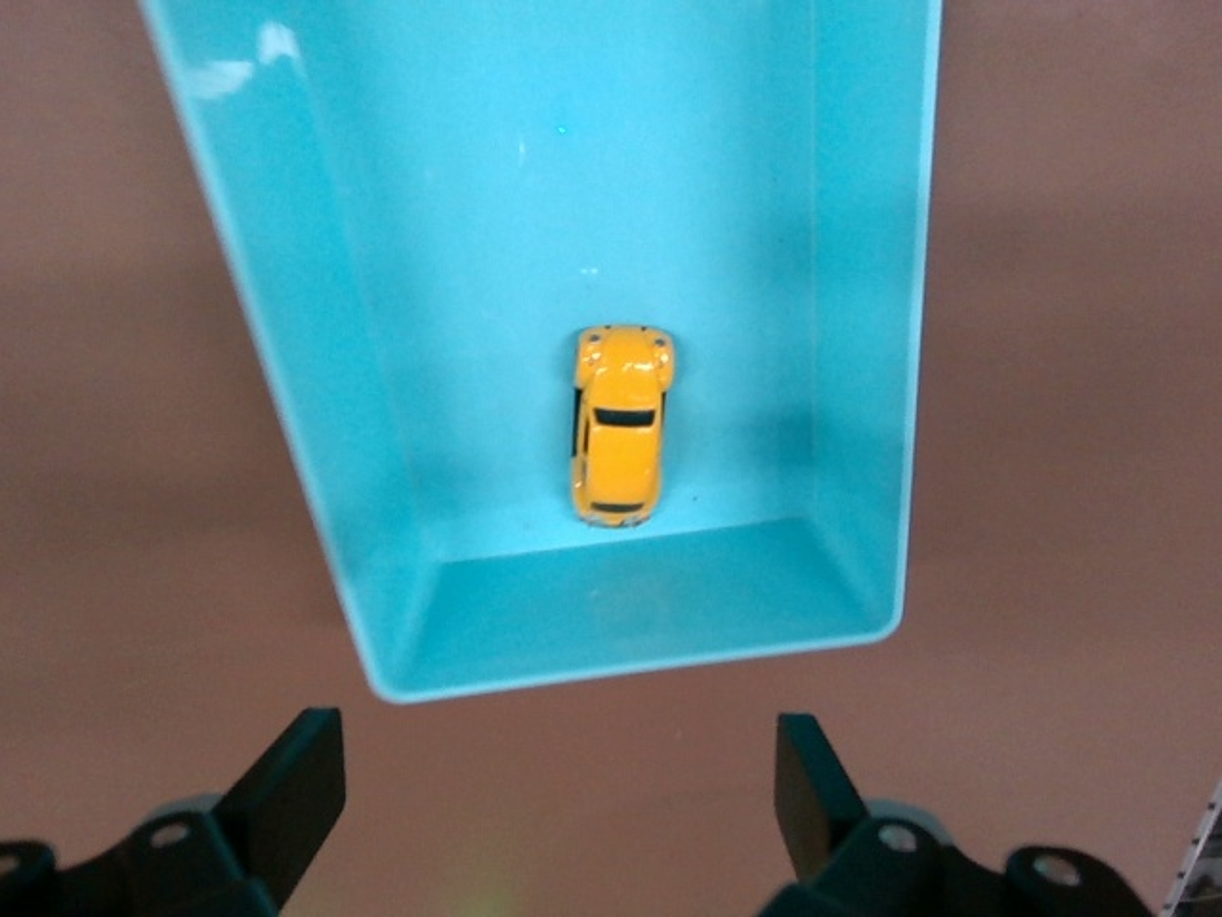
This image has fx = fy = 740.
The car width? No need to be exact.
4cm

please estimate depth for the turquoise bin
No need to be exact.
34cm

What is the length of the car at its widest or tallest, whichever is longer? No need to be exact.
10cm

